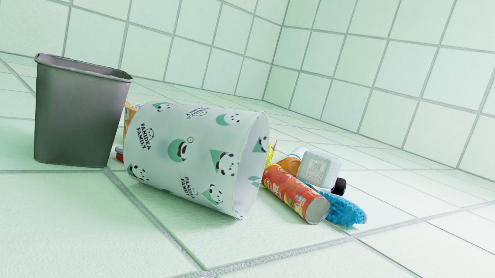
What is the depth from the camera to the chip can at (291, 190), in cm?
88.6
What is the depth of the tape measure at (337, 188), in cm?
107.0
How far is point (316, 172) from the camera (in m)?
0.90
